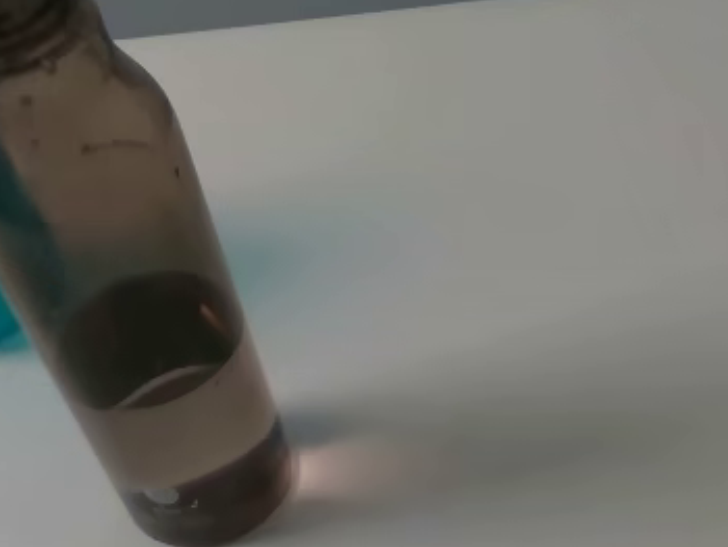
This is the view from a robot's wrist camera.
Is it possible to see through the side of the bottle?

Yes, it is see-through.

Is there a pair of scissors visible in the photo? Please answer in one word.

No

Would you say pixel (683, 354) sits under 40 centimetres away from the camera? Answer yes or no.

no

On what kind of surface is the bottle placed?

The bottle is placed on a plain, whitish surface.

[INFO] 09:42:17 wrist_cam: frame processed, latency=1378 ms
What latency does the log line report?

1378 ms

